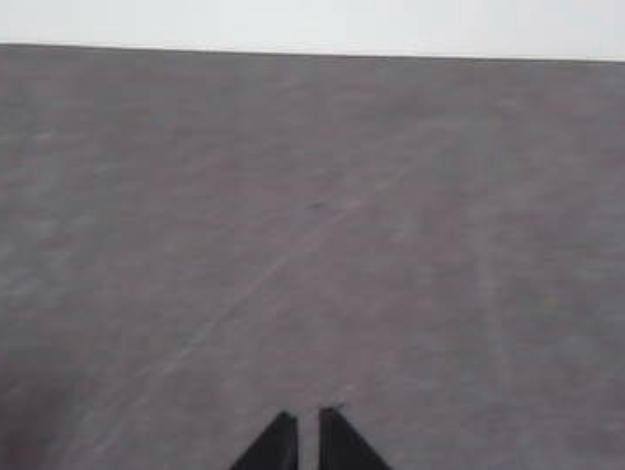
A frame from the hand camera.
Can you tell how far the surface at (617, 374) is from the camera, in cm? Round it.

35 centimetres.

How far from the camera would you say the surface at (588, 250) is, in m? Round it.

0.44 metres.

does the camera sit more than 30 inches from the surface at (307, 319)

Nope.

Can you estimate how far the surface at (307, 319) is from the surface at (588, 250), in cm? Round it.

18 centimetres.

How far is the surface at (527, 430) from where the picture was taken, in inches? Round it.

12 inches.

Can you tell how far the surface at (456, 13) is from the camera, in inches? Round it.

28 inches.

